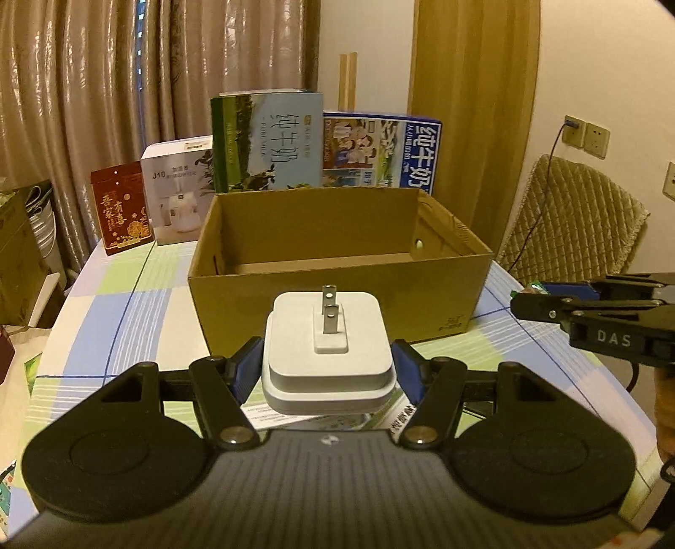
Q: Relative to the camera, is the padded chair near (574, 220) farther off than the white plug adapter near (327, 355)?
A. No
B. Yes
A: B
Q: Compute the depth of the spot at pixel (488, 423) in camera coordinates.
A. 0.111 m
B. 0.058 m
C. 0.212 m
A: B
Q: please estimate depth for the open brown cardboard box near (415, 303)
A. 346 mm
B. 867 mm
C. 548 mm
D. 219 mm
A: A
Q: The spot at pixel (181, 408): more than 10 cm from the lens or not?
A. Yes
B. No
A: A
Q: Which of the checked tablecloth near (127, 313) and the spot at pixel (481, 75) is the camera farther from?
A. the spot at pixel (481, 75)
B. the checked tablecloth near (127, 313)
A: A
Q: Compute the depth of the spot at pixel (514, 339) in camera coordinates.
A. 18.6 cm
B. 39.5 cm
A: B
